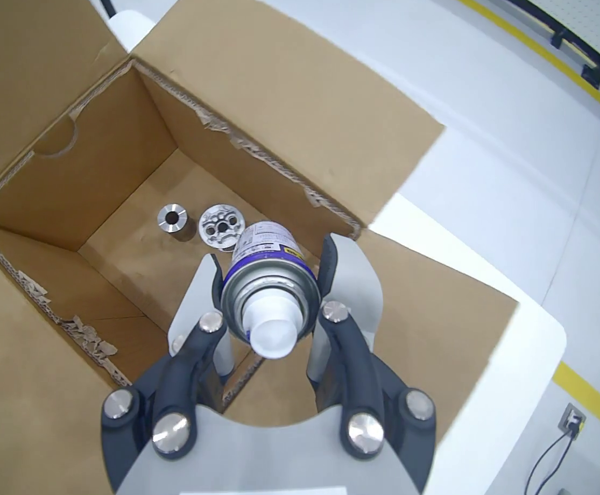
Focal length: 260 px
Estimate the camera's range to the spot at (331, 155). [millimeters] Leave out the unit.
241

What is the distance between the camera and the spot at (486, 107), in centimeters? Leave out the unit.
133

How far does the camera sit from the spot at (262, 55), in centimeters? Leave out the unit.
25

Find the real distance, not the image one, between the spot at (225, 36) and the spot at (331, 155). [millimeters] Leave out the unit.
166

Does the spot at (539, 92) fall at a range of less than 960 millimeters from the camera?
No

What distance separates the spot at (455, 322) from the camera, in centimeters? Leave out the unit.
19

